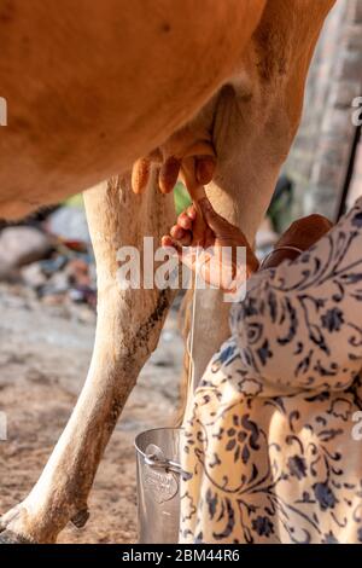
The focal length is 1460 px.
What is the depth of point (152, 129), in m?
2.069
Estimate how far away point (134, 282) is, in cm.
289.2
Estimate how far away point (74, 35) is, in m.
1.911
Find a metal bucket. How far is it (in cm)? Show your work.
Pixel: (158, 485)
Opposite edges: (158, 428), (158, 543)
Span in pixels = 543 - 428 = 115 px
Real span ~ 20.0 cm
Depth = focal length * real span / span in pixels = 1460 * 20.0 / 115 = 253.9 cm
